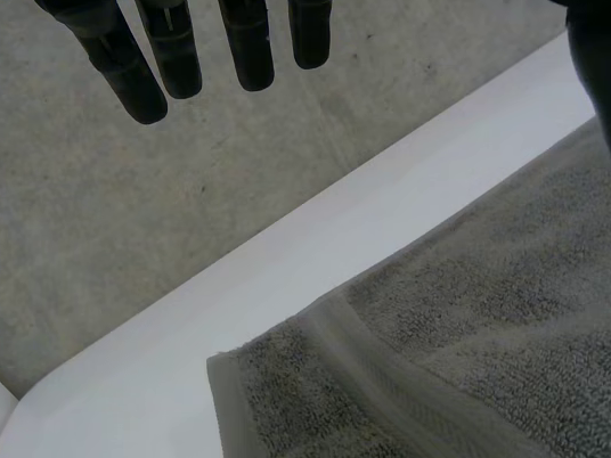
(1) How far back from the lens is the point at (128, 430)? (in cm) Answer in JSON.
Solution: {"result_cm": 37.6}
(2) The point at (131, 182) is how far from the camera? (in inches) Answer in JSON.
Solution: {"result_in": 24.4}
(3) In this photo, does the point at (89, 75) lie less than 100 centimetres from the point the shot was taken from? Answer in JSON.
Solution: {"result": true}
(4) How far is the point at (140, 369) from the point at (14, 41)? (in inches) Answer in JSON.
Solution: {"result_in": 16.7}
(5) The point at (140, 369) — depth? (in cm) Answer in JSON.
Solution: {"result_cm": 46.9}
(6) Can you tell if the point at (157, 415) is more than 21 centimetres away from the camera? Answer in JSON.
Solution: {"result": true}
